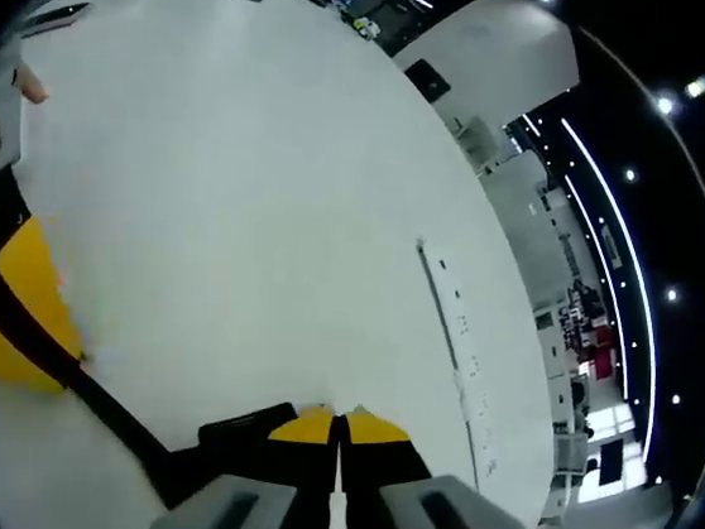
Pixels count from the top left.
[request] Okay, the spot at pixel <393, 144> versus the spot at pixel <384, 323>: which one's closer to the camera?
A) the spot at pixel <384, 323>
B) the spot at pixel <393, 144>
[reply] A) the spot at pixel <384, 323>
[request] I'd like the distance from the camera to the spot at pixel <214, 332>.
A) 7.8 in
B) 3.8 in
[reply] B) 3.8 in
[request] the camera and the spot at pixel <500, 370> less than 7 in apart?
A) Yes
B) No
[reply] B) No
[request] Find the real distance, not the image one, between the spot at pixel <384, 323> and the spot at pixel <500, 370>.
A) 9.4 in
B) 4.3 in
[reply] A) 9.4 in
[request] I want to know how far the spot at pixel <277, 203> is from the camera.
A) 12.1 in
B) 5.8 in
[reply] B) 5.8 in
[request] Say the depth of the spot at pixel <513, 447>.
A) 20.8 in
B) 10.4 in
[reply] B) 10.4 in
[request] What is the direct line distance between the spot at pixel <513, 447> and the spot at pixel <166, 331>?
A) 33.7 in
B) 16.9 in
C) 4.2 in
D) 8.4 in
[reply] B) 16.9 in
